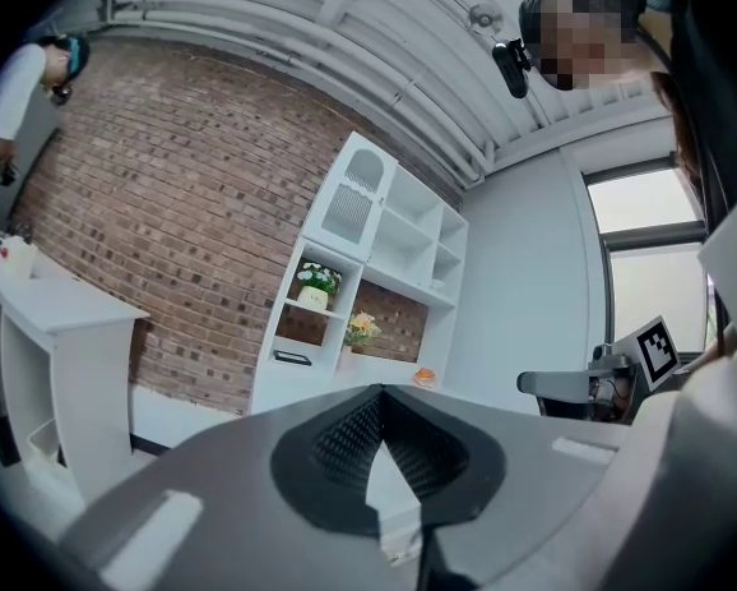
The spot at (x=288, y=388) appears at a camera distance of 50.5 centimeters.
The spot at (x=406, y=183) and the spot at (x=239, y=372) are 140.5 centimeters apart.
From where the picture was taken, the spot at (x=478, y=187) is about 167.5 centimeters away.
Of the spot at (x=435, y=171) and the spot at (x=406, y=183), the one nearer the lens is the spot at (x=406, y=183).
